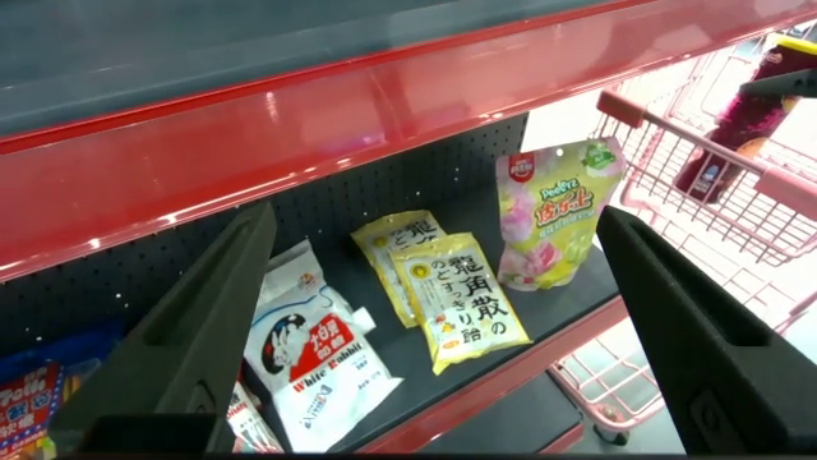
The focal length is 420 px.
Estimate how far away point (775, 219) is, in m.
0.482
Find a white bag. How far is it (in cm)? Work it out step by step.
Location: (313, 359)
Edges: (260, 377), (355, 322)
Apparent size = √((355 − 260)² + (377 − 322)²) = 110 px
Actual size ≈ 12.0 cm
Depth = focal length × actual size / apparent size = 420 × 12.0 / 110 = 45.8 cm
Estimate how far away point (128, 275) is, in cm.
50.5
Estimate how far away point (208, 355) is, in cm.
8.4
